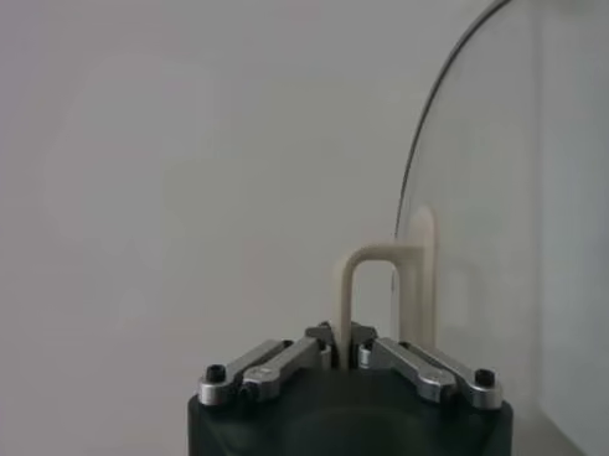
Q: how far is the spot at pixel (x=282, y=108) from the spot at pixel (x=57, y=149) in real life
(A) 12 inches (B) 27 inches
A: A
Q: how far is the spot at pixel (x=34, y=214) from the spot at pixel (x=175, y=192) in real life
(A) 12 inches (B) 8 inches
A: B
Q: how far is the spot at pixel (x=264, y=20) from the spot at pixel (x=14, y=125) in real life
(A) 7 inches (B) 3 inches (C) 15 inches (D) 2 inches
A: C
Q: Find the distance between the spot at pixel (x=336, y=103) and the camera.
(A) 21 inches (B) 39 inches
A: A
